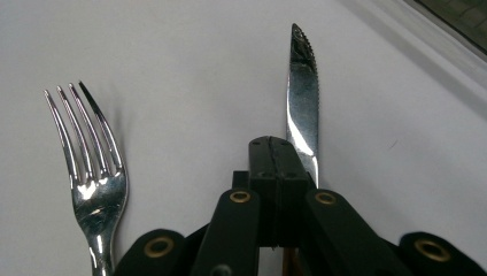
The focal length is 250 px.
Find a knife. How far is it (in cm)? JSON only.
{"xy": [303, 98], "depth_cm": 12.3}
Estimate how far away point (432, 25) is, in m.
0.138
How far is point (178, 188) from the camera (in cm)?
10.9
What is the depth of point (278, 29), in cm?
13.8
